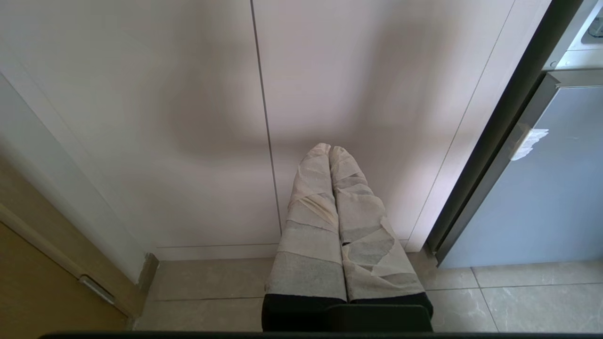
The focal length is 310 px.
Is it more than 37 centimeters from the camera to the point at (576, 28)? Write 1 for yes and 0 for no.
1

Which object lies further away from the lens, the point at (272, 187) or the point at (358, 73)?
My answer is the point at (272, 187).

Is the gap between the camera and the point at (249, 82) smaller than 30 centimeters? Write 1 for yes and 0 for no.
0

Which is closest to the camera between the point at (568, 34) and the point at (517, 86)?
The point at (568, 34).

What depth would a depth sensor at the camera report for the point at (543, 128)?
64.0 centimeters from the camera.

